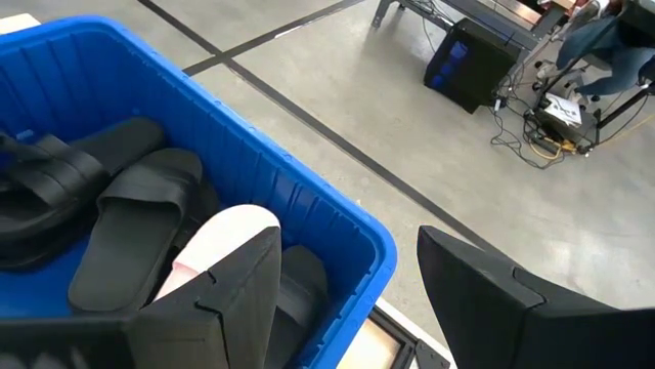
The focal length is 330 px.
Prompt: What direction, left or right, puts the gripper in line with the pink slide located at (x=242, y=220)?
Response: Left

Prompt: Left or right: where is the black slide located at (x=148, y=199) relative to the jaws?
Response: Left

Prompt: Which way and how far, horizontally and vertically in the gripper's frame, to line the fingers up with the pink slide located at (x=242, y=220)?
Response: 126 millimetres to the left / 155 millimetres down

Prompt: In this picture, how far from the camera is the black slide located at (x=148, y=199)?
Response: 427 millimetres

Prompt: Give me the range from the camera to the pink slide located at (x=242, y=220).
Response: 461 millimetres

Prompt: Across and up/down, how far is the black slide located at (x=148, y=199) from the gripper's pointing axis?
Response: 238 millimetres to the left / 114 millimetres down

